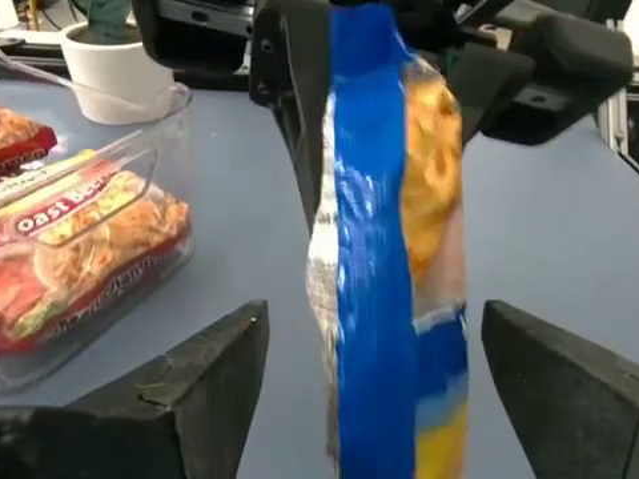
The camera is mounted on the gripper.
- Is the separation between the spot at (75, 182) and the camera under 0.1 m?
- Nope.
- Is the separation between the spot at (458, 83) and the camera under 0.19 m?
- Yep.
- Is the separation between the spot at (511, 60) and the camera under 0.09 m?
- Nope.
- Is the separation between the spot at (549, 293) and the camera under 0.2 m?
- Nope.
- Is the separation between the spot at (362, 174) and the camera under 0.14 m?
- Yep.
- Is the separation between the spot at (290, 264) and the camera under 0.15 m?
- Nope.
